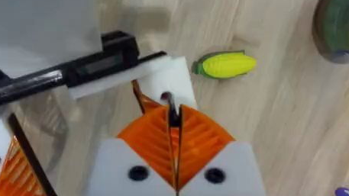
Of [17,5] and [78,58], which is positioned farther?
[78,58]

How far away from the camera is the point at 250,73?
0.430m

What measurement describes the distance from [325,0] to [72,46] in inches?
15.73

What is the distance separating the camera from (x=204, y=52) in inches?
15.80

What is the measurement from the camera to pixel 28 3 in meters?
0.110

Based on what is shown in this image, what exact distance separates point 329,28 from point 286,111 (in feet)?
0.465

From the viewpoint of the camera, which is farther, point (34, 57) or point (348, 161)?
point (348, 161)

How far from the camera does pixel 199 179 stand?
0.441 ft

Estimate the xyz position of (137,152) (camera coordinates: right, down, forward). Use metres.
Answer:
(-0.021, 0.031, 0.158)

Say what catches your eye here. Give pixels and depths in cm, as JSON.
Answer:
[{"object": "bucket", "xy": [338, 27], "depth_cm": 38.9}, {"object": "vegetable", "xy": [225, 65], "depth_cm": 38.3}]

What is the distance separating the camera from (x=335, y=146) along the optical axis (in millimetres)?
516

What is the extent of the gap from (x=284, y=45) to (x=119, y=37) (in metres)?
0.318

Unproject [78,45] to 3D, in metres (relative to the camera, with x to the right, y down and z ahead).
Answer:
(-0.055, -0.030, 0.159)

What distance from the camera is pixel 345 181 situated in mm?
548

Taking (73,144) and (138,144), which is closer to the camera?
(138,144)

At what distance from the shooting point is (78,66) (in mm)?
173

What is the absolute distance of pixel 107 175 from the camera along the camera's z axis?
0.137m

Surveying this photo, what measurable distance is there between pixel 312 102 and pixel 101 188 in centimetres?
43.9
